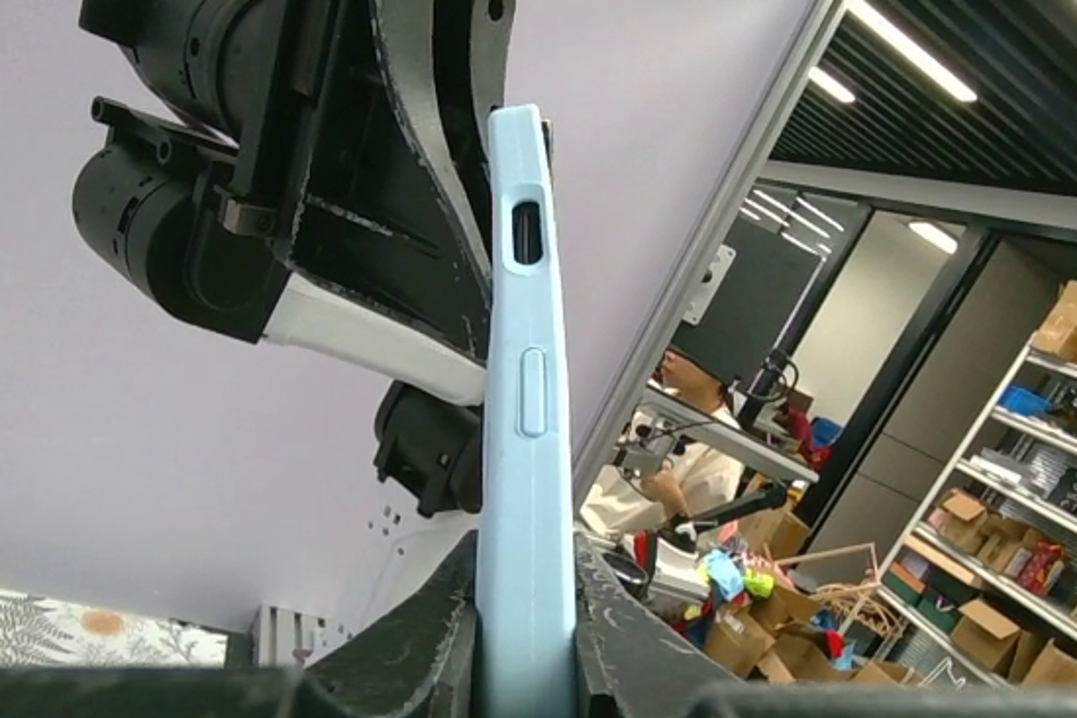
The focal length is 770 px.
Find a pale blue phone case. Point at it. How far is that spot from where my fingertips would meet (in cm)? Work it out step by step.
Where the fingertips would meet: pixel (522, 550), depth ≈ 14.9 cm
Pale blue phone case: pixel (526, 693), depth ≈ 9.2 cm
Forward = object depth - fingertip depth = 9.2 - 14.9 = -5.7 cm
Right of the fingertips ≈ 0.1 cm
Down from the fingertips ≈ 1.0 cm
Straight-line distance = √(forward² + right² + down²) = √((-5.7)² + 0.1² + 1.0²) = 5.8 cm
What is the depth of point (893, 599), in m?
3.937
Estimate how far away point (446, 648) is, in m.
0.089
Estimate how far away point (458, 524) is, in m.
0.526
